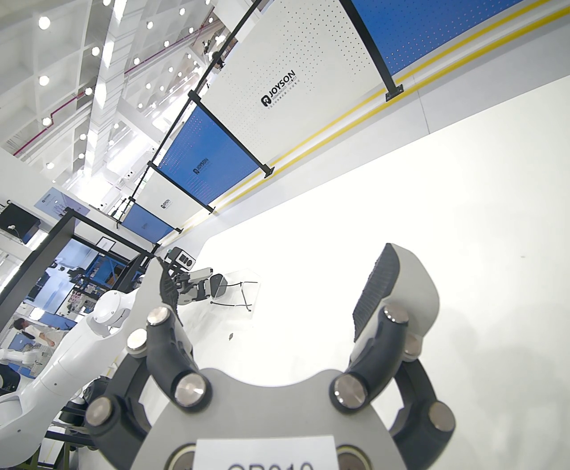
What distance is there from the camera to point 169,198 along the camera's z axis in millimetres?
3030

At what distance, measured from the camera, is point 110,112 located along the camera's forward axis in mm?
3656

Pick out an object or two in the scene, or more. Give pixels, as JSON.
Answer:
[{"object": "zip ties", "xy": [243, 297]}]

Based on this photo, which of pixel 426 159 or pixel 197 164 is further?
pixel 197 164

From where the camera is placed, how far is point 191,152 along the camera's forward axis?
7.508 feet

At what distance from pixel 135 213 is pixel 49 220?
1.095m

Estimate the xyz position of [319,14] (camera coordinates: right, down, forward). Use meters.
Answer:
(0.234, -1.386, 1.297)

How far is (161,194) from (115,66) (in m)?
2.256

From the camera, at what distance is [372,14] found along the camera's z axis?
1.278 metres

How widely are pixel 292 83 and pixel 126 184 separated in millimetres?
4085

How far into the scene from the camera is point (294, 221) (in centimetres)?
48.9

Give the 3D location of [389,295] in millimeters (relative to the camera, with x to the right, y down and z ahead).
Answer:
(37, 23, 74)

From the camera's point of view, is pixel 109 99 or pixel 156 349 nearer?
pixel 156 349

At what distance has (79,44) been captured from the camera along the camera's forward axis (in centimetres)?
258.0

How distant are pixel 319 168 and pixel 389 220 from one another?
4.486ft

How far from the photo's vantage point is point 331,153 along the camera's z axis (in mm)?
1617

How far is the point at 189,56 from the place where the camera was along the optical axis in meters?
4.396
